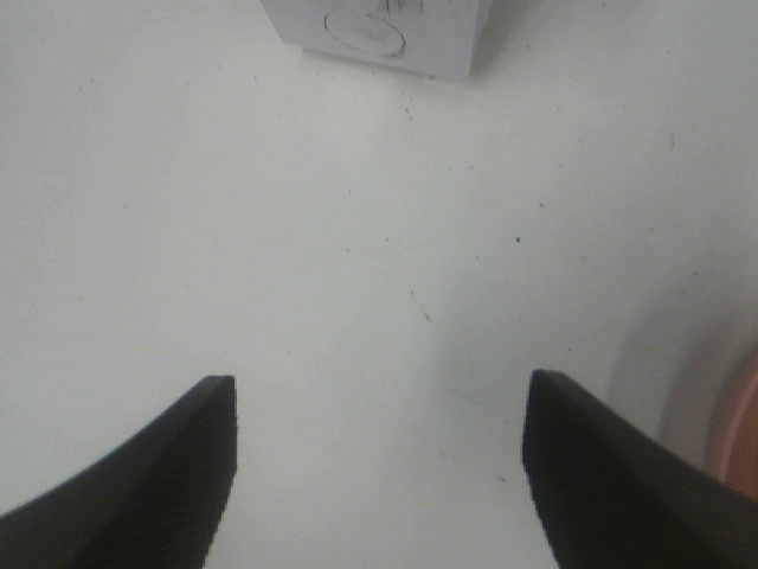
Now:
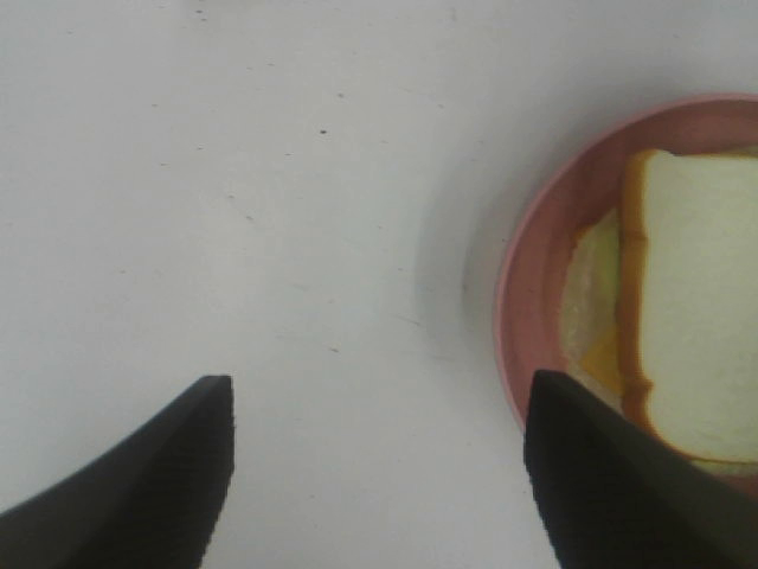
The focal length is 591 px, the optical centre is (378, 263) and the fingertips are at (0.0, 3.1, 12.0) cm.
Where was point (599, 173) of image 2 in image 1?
out of view
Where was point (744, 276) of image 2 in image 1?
out of view
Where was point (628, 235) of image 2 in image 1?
out of view
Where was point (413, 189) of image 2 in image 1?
[612, 313]
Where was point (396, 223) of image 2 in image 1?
[587, 347]
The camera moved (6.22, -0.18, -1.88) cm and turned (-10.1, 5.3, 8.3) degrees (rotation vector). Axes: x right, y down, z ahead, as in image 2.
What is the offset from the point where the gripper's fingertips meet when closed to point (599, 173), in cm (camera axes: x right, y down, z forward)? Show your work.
Same point in image 1: out of view, so can't triangulate
Depth ≈ 28.5 cm
Right of the camera = (x − centre x) × depth ÷ focal length = (599 − 378) × 28.5 ÷ 591 = 10.7 cm
Down from the camera = (y − centre y) × depth ÷ focal length = (173 − 263) × 28.5 ÷ 591 = -4.3 cm
Offset = (right, down, depth) − fingertips = (10.7, -4.3, 28.5) − (0.0, 3.1, 12.0) = (10.7, -7.4, 16.5) cm
Between the fingers? no
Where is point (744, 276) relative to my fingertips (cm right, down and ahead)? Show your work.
Same point in image 1: out of view, so can't triangulate
Depth ≈ 24.5 cm
Right of the camera ≈ 15.0 cm
Down from the camera ≈ 0.6 cm
Offset = (right, down, depth) − fingertips = (15.0, 0.6, 24.5) − (0.0, 3.1, 12.0) = (15.0, -2.5, 12.5) cm
Between the fingers? no
